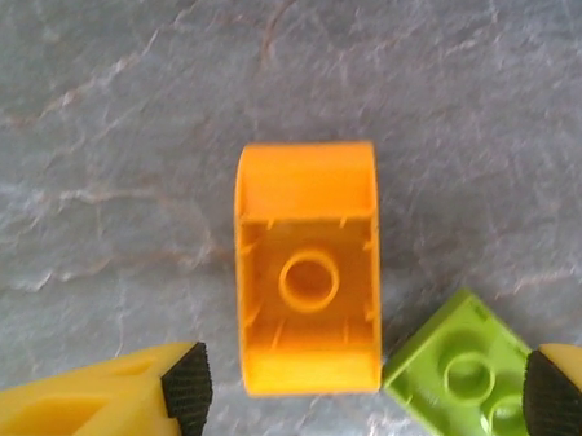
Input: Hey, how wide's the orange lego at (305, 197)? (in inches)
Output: Roughly 1.2 inches.
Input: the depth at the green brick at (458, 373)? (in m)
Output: About 0.130 metres from the camera.
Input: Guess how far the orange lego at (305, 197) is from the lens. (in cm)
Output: 11.4 centimetres or so.
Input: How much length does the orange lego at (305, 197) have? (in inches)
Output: I'd guess 2.3 inches.
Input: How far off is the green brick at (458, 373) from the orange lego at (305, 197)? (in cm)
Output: Just about 6.1 centimetres.
